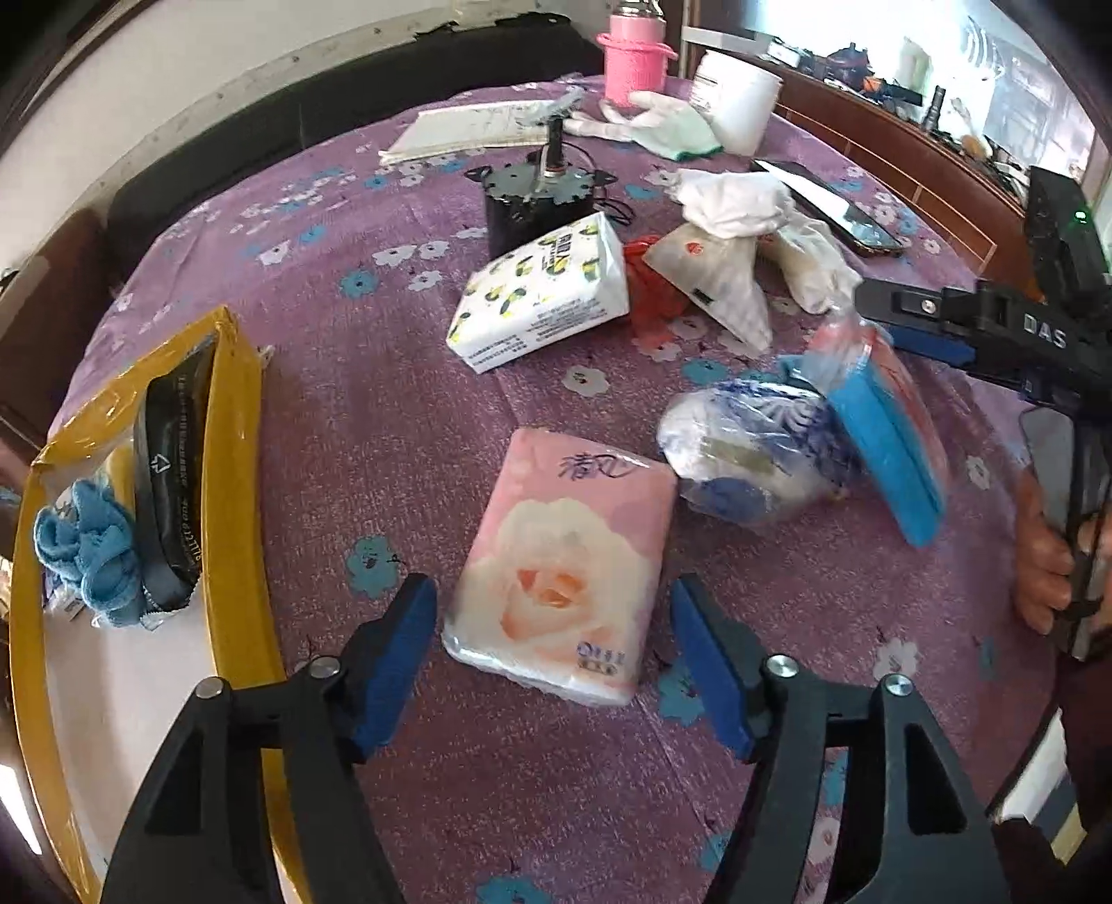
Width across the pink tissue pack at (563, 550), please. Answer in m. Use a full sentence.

The physical width of the pink tissue pack at (563, 550) comes out to 0.05 metres.

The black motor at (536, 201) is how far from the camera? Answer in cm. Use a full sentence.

Along the camera's viewing axis, the black motor at (536, 201) is 17 centimetres out.

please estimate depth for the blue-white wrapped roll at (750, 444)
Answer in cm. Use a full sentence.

Along the camera's viewing axis, the blue-white wrapped roll at (750, 444) is 13 centimetres out.

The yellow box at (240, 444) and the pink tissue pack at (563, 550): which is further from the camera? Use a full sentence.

Measured from the camera, the farther of the yellow box at (240, 444) and the pink tissue pack at (563, 550) is the yellow box.

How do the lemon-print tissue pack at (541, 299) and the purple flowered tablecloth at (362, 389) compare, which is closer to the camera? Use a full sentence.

Of the purple flowered tablecloth at (362, 389) and the lemon-print tissue pack at (541, 299), the one nearer the lens is the lemon-print tissue pack.

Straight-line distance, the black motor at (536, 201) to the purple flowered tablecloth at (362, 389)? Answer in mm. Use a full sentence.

distance from the black motor at (536, 201) to the purple flowered tablecloth at (362, 389) is roughly 119 millimetres

